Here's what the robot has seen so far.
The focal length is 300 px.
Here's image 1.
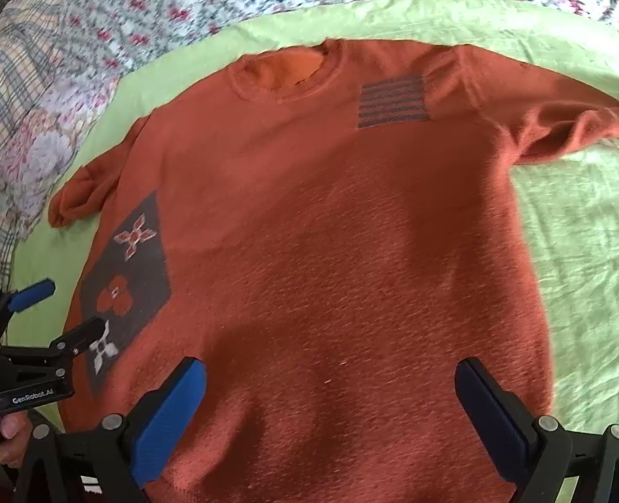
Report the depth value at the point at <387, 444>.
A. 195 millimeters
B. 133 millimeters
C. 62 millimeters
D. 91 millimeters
B
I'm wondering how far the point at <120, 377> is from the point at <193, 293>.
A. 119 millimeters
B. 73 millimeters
A
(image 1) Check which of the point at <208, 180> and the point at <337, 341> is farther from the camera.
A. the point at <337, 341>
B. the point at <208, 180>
B
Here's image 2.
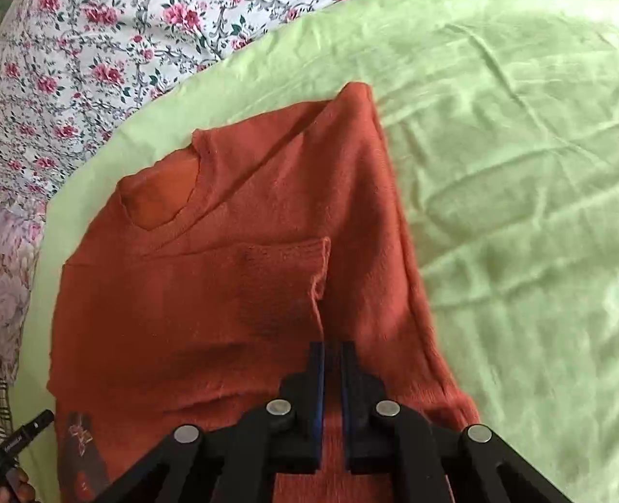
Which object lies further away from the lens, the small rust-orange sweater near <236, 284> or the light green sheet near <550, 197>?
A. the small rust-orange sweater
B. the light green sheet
A
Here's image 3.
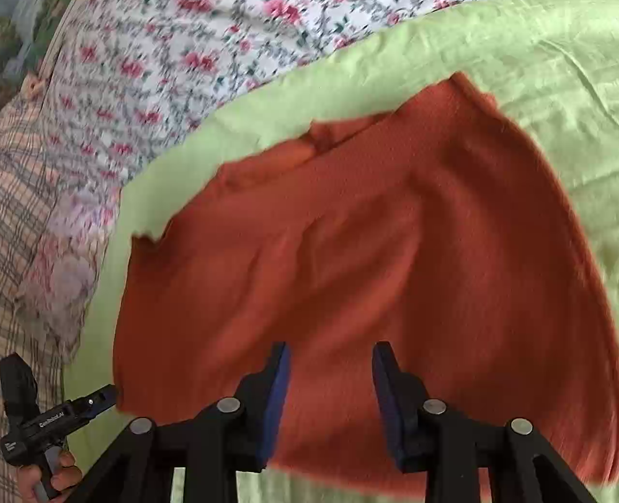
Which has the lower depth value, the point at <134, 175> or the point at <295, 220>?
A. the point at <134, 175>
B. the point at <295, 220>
B
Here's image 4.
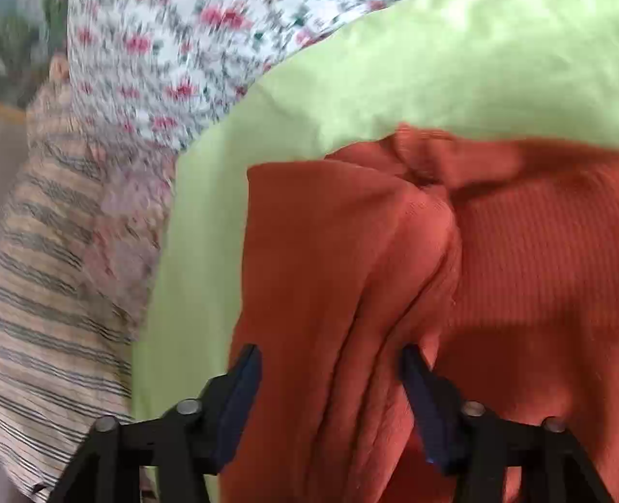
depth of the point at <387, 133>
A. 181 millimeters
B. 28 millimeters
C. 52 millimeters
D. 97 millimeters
A
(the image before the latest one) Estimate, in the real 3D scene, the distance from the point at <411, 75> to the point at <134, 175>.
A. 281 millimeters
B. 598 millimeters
B
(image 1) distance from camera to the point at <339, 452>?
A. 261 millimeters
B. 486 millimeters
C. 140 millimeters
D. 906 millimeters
C
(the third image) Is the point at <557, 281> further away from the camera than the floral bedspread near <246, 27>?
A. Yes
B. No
B
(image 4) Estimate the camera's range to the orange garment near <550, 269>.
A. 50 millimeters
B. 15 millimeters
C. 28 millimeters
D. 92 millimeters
D
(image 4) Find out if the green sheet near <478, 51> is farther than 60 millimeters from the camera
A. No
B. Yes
B
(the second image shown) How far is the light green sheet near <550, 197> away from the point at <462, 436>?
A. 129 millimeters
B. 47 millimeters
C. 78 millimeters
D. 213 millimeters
A
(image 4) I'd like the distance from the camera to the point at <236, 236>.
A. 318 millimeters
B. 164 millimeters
A
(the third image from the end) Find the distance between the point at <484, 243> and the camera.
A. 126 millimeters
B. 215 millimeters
A
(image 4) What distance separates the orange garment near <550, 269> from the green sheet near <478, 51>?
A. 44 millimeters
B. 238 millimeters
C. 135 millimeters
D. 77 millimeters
C
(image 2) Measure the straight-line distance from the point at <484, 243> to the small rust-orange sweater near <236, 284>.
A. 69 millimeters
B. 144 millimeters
B
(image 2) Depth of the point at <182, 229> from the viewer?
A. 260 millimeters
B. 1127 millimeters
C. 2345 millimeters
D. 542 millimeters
A
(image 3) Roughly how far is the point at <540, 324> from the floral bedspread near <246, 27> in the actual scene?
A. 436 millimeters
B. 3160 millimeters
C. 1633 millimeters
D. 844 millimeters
A
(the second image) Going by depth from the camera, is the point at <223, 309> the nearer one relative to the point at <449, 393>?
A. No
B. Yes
A
